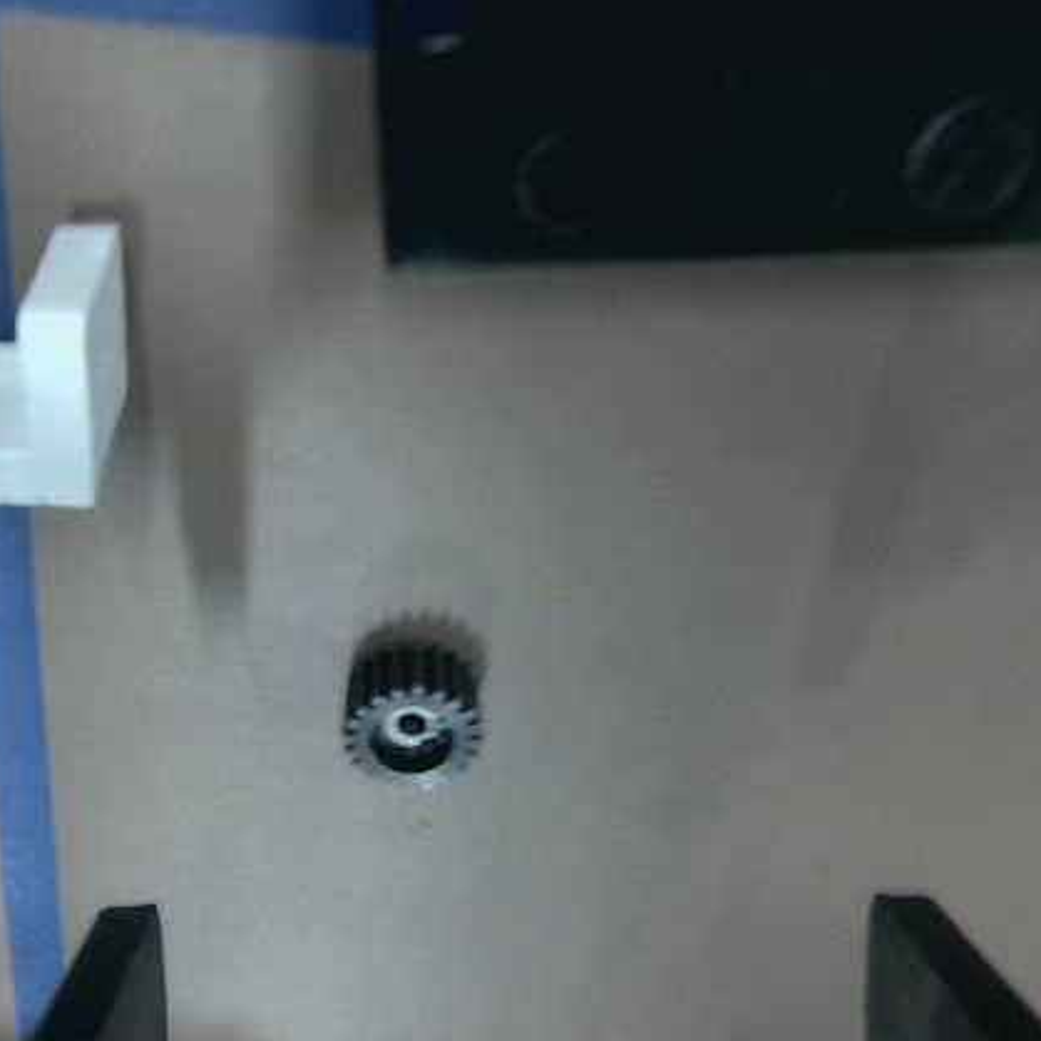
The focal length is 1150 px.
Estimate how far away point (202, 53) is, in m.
0.131
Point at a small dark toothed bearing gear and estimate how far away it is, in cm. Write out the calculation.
Location: (416, 731)
Opposite edges: (412, 642), (412, 788)
Span in the image = 788 - 642 = 146 px
True span ≈ 2.3 cm
Depth = focal length × true span / span in the image = 1150 × 2.3 / 146 = 18.1 cm
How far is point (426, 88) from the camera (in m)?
0.124
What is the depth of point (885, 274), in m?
0.147
